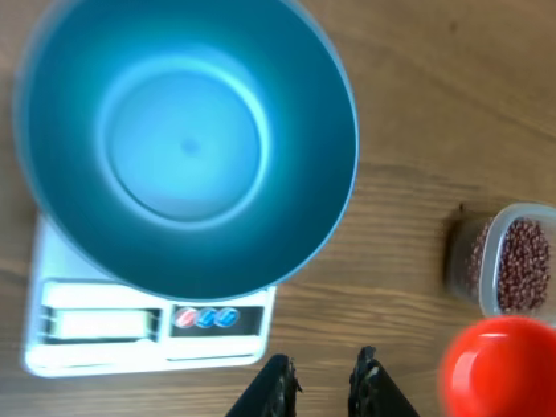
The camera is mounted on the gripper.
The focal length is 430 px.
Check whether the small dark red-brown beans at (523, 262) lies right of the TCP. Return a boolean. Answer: true
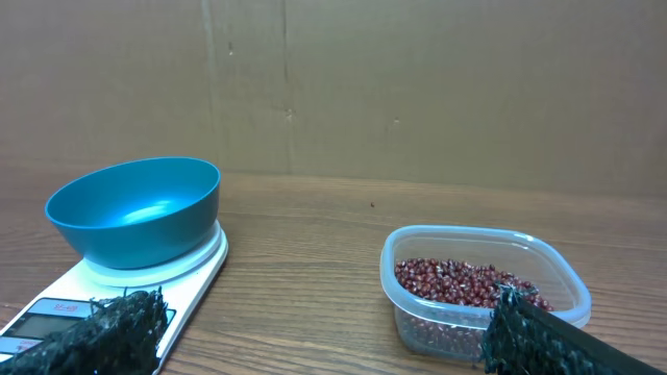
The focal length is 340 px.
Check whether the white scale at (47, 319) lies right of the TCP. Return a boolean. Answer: false
